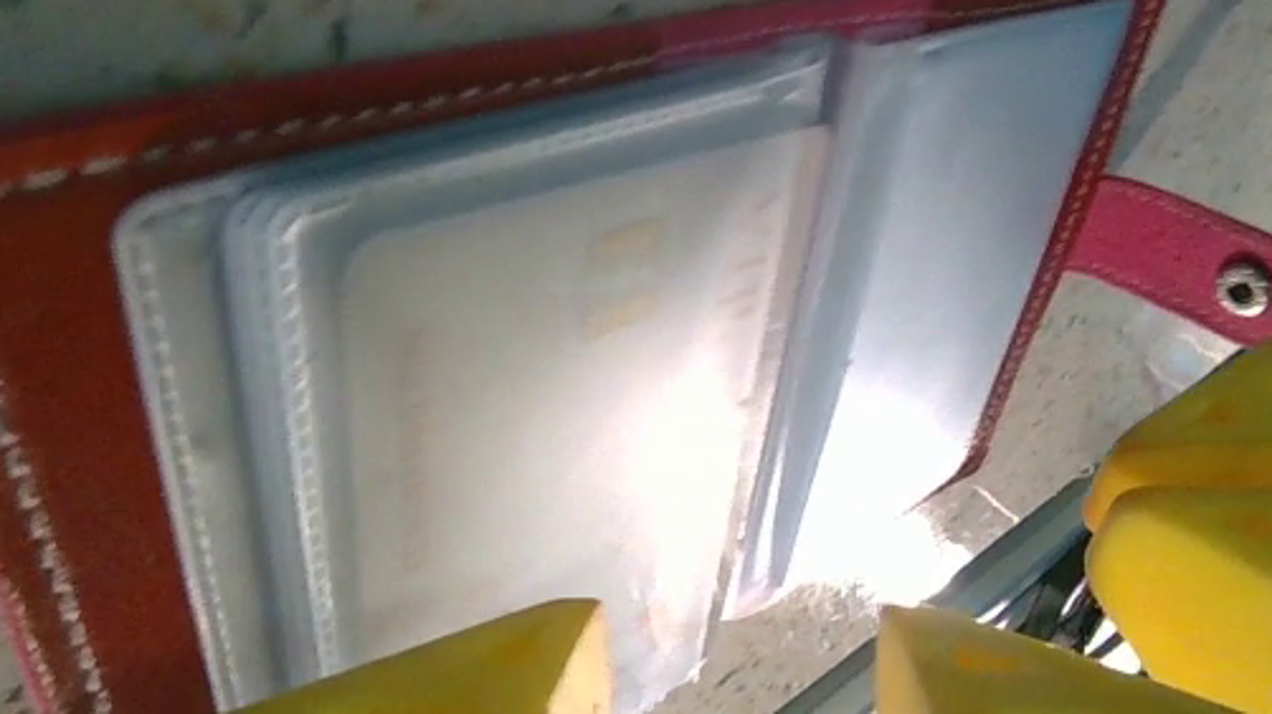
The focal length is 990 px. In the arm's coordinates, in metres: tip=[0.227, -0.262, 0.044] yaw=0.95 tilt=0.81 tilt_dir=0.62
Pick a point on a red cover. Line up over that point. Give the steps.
Red cover: at (31, 396)
Going straight down, the gripper lands at: (587, 511)
Offset right in the image ≈ -0.036 m
Offset up in the image ≈ 0.040 m
Image right, in the arm's axes = (cos(yaw), sin(yaw)) = (cos(0.95), sin(0.95)) = (0.582, 0.813)
Image up, in the arm's axes = (-sin(yaw), cos(yaw)) = (-0.813, 0.582)
Move = offset right * image right + offset up * image up = -0.036 * (0.582, 0.813) + 0.040 * (-0.813, 0.582) = (-0.053, -0.006) m
Target = tip + move = (0.227, -0.262) + (-0.053, -0.006) = (0.174, -0.268) m
Length of the move = sqrt((-0.053)^2 + (-0.006)^2) = 0.053 m
Lined up before moving (within 0.02 m)? 0.053 >= 0.02, so no
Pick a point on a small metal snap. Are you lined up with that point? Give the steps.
Small metal snap: at (1242, 282)
Going straight down, the gripper lands at: (587, 511)
Offset right in the image ≈ 0.122 m
Offset up in the image ≈ -0.027 m, ignoring height (the point only appears above the landing spot because of the viewpoint)
Image right, in the arm's axes = (cos(yaw), sin(yaw)) = (cos(0.95), sin(0.95)) = (0.582, 0.813)
Image up, in the arm's axes = (-sin(yaw), cos(yaw)) = (-0.813, 0.582)
Move = offset right * image right + offset up * image up = 0.122 * (0.582, 0.813) + (-0.027) * (-0.813, 0.582) = (0.093, 0.083) m
Target = tip + move = (0.227, -0.262) + (0.093, 0.083) = (0.320, -0.179) m
Length of the move = sqrt(0.093^2 + 0.083^2) = 0.125 m
Lined up (within 0.02 m)? 0.125 >= 0.02, so no
